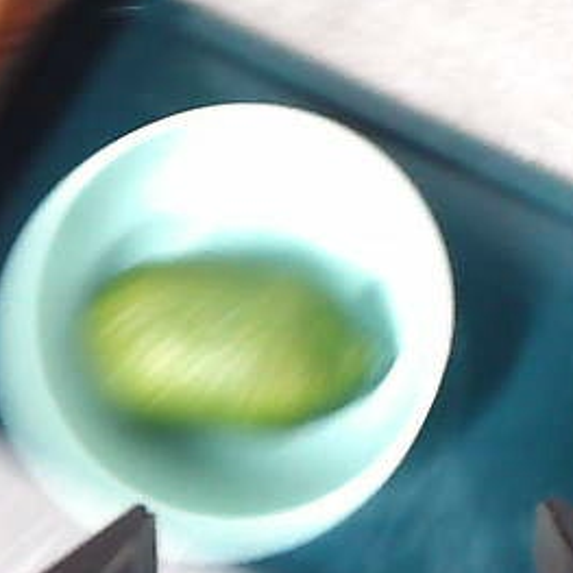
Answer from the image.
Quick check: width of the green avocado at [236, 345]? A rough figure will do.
5 cm
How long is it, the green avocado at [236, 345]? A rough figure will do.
9 cm
